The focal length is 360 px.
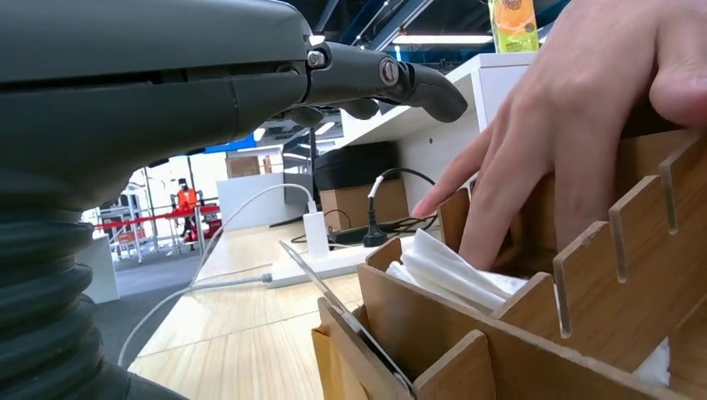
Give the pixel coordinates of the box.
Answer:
[516,349]

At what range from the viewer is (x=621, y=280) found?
0.10 metres

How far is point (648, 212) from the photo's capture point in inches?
4.18

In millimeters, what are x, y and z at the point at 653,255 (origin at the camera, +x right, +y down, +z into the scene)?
(90, 16, 108)

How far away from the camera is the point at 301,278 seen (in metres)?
0.46

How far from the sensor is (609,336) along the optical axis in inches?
4.02

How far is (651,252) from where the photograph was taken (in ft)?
0.35

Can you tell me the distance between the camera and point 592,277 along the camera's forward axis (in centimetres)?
9.9

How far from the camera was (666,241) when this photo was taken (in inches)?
4.31

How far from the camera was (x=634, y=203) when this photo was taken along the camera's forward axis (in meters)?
0.10
